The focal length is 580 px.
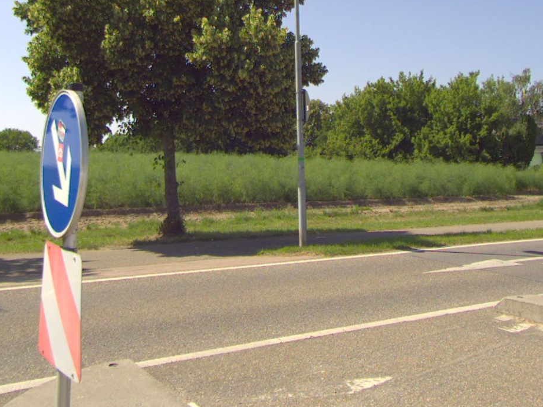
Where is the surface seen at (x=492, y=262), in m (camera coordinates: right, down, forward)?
(3.15, 0.80, 8.79)

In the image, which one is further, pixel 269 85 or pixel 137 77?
pixel 137 77

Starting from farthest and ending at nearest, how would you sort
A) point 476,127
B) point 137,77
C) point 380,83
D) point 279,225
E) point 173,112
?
point 380,83
point 476,127
point 279,225
point 173,112
point 137,77

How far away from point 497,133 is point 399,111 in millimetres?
12331

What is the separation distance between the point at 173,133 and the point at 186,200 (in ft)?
21.6

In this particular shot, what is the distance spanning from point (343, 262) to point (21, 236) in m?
9.84

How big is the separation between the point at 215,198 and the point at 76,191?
19.2 metres

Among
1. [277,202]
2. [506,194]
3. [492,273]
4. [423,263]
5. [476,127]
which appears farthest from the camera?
[476,127]

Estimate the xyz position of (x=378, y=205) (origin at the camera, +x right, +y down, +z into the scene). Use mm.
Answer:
(4050, 59, 22866)

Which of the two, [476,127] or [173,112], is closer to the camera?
[173,112]

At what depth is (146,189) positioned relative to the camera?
65.1 feet

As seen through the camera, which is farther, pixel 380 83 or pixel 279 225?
pixel 380 83

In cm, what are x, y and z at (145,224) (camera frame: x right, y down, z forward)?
(-373, 59, 1692)

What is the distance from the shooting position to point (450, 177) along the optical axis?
1095 inches

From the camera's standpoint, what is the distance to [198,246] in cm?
1184

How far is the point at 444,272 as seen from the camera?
7.94 metres

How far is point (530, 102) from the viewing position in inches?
2690

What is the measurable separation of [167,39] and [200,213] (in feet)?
25.4

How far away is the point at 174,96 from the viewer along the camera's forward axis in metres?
14.3

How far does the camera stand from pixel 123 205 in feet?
63.1

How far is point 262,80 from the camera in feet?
37.0

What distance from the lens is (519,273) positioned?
8.13 metres

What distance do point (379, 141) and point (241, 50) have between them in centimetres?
6485
